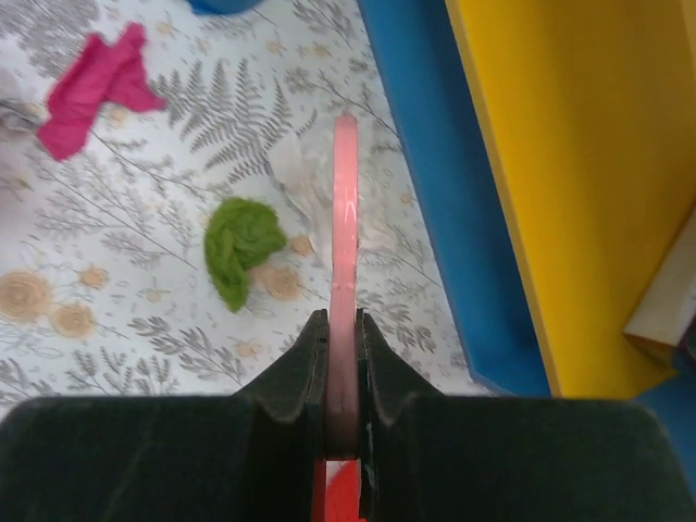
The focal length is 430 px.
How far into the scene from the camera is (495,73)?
0.26 metres

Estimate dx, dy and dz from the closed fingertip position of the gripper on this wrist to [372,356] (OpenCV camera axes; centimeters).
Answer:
(0.7, 0.2, -4.9)

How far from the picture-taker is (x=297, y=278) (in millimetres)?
386

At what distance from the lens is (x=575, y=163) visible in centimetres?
28.1

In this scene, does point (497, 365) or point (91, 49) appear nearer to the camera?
point (91, 49)

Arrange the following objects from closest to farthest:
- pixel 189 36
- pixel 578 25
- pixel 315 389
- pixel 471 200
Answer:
pixel 315 389, pixel 578 25, pixel 189 36, pixel 471 200

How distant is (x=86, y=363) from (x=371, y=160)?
0.30 metres

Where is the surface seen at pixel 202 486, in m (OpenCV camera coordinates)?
(-0.010, 0.016, 0.030)

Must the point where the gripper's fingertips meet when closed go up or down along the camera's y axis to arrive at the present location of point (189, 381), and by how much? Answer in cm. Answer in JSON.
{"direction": "down", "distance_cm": 8.1}

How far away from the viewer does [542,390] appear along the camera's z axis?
380 millimetres

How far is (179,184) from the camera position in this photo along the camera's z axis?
1.170 feet

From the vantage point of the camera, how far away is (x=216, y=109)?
1.179 feet

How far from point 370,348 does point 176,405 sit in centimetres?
7.4

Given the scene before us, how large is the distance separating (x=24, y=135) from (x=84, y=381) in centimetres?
20.0

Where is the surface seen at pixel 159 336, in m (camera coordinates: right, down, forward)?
(-0.160, 0.060, 0.361)

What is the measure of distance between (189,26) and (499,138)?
0.27m

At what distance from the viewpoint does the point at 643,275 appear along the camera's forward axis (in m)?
0.30

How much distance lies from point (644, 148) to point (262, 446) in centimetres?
34.5

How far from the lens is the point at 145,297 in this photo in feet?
1.17

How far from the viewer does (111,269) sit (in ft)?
1.14

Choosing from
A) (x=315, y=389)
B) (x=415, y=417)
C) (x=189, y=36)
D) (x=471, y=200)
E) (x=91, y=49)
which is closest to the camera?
(x=415, y=417)

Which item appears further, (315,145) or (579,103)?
(315,145)

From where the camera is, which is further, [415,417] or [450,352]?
[450,352]

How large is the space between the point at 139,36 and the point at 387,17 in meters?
0.21

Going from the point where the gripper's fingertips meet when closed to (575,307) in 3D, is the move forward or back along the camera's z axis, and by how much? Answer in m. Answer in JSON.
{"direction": "forward", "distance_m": 0.140}

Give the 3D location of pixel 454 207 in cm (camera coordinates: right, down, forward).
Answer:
(10.1, -5.6, 40.7)

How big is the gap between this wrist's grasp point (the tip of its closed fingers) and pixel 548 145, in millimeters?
206
